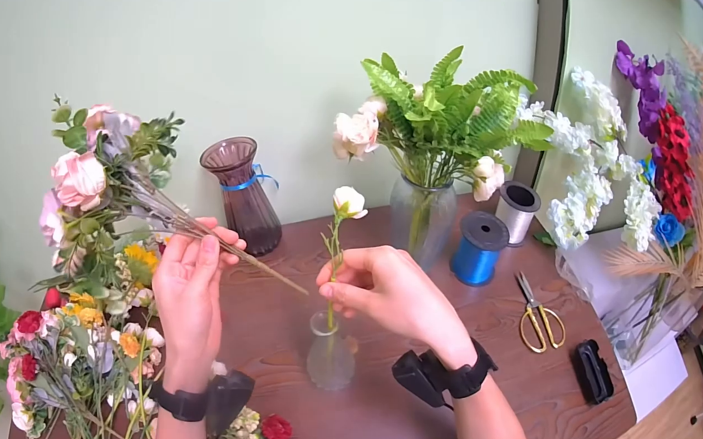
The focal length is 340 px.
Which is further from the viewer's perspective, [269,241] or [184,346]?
[269,241]

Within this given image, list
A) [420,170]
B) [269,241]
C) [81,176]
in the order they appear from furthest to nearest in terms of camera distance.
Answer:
1. [269,241]
2. [420,170]
3. [81,176]

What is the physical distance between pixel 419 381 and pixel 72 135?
38.6 cm

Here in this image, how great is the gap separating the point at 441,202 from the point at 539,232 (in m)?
0.334

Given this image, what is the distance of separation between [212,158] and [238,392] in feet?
1.308

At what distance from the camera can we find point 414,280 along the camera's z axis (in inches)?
11.56

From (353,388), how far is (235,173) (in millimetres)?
379

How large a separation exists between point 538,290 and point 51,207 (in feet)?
2.332

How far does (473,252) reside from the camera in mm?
562

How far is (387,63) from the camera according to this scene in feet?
1.299

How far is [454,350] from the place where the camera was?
0.275 m

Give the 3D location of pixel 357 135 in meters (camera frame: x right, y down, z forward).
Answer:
(0.009, -0.093, 0.372)

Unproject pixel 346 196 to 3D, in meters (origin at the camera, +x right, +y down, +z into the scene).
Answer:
(-0.005, -0.023, 0.340)

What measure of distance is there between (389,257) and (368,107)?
18.8 cm

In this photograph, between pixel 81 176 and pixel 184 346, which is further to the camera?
pixel 184 346

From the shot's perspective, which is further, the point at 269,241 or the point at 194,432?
the point at 269,241

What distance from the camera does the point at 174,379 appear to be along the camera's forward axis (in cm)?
26.3

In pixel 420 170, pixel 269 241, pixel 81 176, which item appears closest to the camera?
pixel 81 176

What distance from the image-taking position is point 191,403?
0.889 ft

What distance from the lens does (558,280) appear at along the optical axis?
57.6 cm

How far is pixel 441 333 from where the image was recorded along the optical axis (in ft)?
0.911

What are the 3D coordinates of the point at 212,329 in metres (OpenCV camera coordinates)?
(-0.134, 0.107, 0.301)

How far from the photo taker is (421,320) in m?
0.280
